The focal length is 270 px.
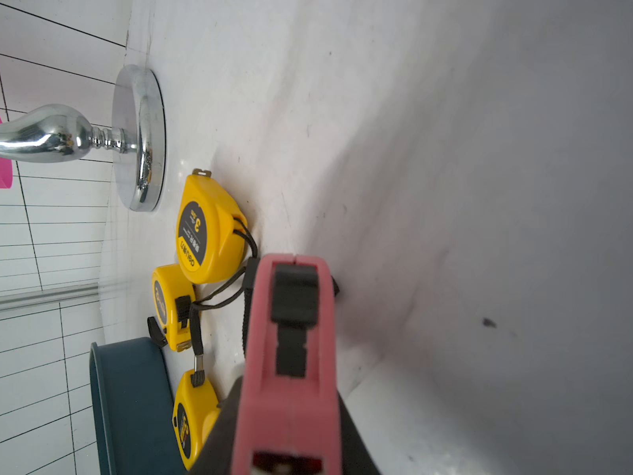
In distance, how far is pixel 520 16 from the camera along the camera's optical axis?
2.81 inches

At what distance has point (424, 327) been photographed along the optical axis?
92 mm

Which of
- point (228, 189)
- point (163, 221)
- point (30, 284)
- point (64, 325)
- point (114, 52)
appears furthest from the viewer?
point (64, 325)

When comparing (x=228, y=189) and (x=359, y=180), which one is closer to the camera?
(x=359, y=180)

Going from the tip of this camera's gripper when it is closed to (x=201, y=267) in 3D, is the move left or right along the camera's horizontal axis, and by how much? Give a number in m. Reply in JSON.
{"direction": "left", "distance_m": 0.055}

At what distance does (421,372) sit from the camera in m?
0.09

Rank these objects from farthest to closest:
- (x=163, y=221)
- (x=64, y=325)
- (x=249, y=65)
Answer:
(x=64, y=325) → (x=163, y=221) → (x=249, y=65)

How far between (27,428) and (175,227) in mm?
794

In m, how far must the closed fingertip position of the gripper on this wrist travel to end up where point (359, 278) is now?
0.05

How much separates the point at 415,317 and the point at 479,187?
0.04 meters

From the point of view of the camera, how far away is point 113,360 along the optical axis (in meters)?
0.26

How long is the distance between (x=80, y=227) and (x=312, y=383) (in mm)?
746

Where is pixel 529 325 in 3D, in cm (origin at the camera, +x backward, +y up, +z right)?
(-7.5, -2.1, 5.3)

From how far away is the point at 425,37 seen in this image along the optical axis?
0.09 m

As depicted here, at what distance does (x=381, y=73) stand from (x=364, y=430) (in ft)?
0.41

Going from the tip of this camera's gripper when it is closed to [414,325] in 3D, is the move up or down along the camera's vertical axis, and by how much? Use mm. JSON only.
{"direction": "up", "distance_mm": 23}

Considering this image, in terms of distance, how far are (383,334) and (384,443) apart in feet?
0.13

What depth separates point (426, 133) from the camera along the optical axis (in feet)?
0.29

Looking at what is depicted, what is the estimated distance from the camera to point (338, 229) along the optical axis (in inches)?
4.42

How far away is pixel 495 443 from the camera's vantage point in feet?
0.27

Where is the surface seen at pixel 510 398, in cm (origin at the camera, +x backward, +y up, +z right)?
(-7.8, -4.0, 5.1)

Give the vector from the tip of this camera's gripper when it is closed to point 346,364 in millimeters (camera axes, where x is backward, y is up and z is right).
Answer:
(-20, 1, 24)

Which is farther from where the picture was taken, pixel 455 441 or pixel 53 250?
pixel 53 250

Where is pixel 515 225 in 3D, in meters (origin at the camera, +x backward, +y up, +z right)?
(-0.075, 0.003, 0.050)

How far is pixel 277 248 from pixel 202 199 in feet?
0.17

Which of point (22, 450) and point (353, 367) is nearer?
point (353, 367)

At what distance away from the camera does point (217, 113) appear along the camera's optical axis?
0.17 m
